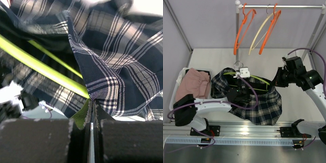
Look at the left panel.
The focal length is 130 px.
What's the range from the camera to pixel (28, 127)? approx. 3.9 cm
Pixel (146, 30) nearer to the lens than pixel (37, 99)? yes
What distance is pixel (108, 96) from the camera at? approx. 16.3 cm
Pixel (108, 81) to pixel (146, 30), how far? approx. 19.0 cm
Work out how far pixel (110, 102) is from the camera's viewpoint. approx. 16.5 cm
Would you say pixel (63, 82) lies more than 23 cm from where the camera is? no
